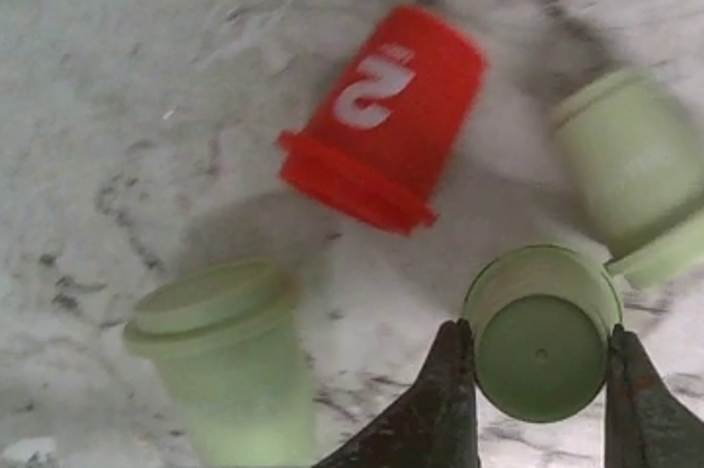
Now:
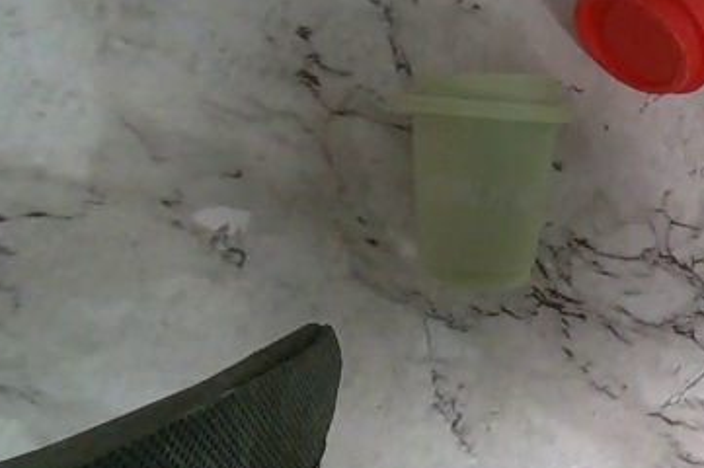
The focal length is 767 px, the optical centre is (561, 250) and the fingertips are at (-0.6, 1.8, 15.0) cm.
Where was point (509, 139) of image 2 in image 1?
[235, 349]
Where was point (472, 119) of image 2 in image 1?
[191, 357]
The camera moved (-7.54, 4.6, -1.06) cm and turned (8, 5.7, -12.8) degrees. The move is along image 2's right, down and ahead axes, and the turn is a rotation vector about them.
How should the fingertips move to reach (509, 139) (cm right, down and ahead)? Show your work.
Same point in image 1: (235, 349)
Lens distortion: small
Without the rotation = (235, 349) rotated by (-8, -5.7, 12.8) degrees = (105, 377)
Shift in x = 105 − 509 = -404 px
Pixels from centre = 105 − 561 = -456 px
Depth = (focal length × move right − pixels from centre × move ahead) ÷ shift = (767 × (-7.54) − (-456) × (-1.06)) ÷ (-404) = (-5783.18 − 483.36) ÷ (-404) = -6266.54 ÷ (-404) = 15.5 cm
Right of the camera = (x − centre x) × depth ÷ focal length = (509 − 561) × 15.5 ÷ 767 = -1.1 cm
Down from the camera = (y − centre y) × depth ÷ focal length = (139 − 250) × 15.5 ÷ 767 = -2.2 cm
Offset = (right, down, depth) − fingertips = (-1.1, -2.2, 15.5) − (-0.6, 1.8, 15.0) = (-0.5, -4.0, 0.5) cm
Would the fingertips close on that exact spot? no
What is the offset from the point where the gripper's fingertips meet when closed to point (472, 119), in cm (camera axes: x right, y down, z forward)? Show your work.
Same point in image 1: (191, 357)
Lens distortion: small
Without the rotation = (191, 357) rotated by (-8, -5.7, 12.8) degrees = (54, 376)
Shift in x = 54 − 472 = -418 px
Pixels from centre = 54 − 561 = -507 px
Depth = (focal length × move right − pixels from centre × move ahead) ÷ shift = (767 × (-7.54) − (-507) × (-1.06)) ÷ (-418) = (-5783.18 − 537.42) ÷ (-418) = -6320.6 ÷ (-418) = 15.1 cm
Right of the camera = (x − centre x) × depth ÷ focal length = (472 − 561) × 15.1 ÷ 767 = -1.8 cm
Down from the camera = (y − centre y) × depth ÷ focal length = (119 − 250) × 15.1 ÷ 767 = -2.6 cm
Offset = (right, down, depth) − fingertips = (-1.8, -2.6, 15.1) − (-0.6, 1.8, 15.0) = (-1.2, -4.4, 0.1) cm
Would the fingertips close on that exact spot? no
